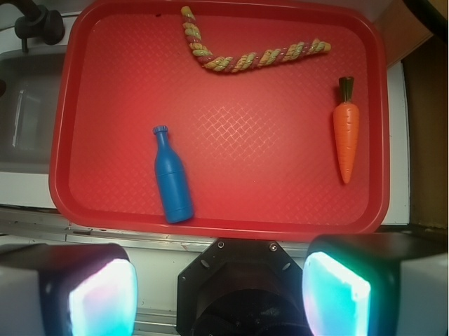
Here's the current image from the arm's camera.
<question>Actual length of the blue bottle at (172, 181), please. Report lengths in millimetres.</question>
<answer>close to 121 millimetres</answer>
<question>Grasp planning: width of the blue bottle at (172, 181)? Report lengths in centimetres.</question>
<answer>I'd estimate 3.3 centimetres.</answer>
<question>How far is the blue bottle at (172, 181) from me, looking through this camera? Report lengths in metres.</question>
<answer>It's 0.270 metres away.</answer>
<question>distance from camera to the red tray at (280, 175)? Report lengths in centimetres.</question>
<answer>The camera is 29.4 centimetres from the red tray at (280, 175).</answer>
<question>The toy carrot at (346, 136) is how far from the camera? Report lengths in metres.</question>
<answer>Somewhere near 0.277 metres.</answer>
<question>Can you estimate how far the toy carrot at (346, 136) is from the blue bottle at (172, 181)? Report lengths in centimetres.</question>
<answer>Somewhere around 21.6 centimetres.</answer>
